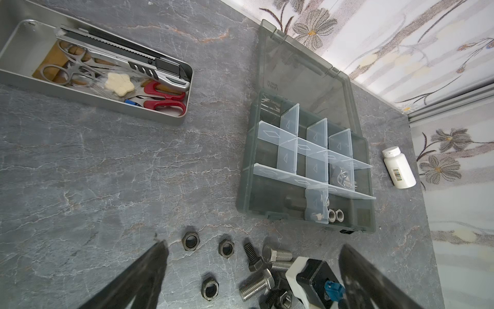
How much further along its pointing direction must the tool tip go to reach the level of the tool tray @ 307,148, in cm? 23.4 cm along the approach axis.
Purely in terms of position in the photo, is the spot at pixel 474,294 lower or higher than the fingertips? In the photo, the spot at pixel 474,294 appears lower than the fingertips.
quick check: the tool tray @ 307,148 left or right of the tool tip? Right, no doubt.
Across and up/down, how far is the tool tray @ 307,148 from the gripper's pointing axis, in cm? You'd move 10.8 cm right and 5.4 cm down.
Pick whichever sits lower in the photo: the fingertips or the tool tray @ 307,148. The fingertips are lower in the photo.
